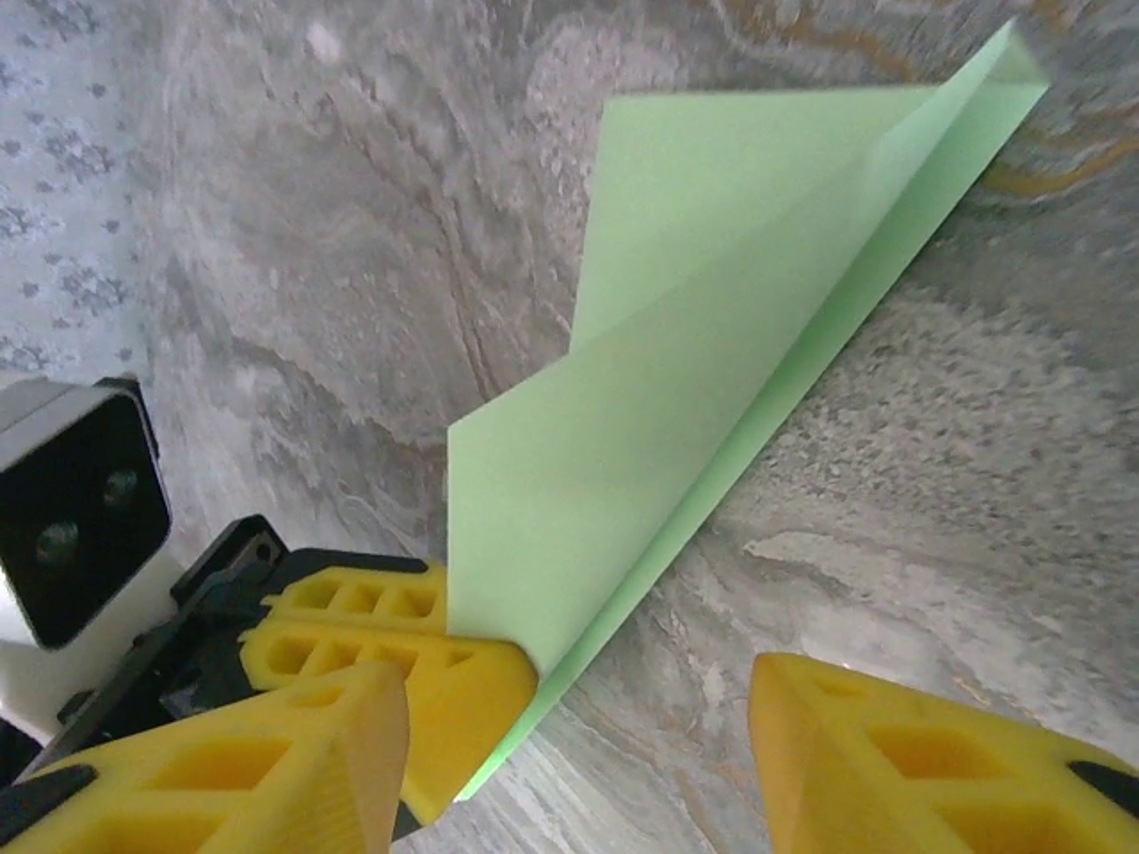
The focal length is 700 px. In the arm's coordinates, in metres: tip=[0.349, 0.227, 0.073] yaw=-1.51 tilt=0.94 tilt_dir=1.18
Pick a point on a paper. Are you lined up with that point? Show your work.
Paper: pixel (607, 470)
Going straight down, the gripper lands at: (808, 600)
Offset right in the image ~ -0.027 m
Offset up in the image ~ 0.025 m
Image right, in the arm's axes = (cos(yaw), sin(yaw)) = (cos(-1.51), sin(-1.51)) = (0.061, -0.998)
Image up, in the arm's axes = (-sin(yaw), cos(yaw)) = (0.998, 0.061)
Move = offset right * image right + offset up * image up = -0.027 * (0.061, -0.998) + 0.025 * (0.998, 0.061) = (0.023, 0.028) m
Target = tip + move = (0.349, 0.227) + (0.023, 0.028) = (0.372, 0.255) m
Distance to move = sqrt(0.023**2 + 0.028**2) = 0.036 m
Lined up (within 0.02 m)? 0.036 >= 0.02, so no
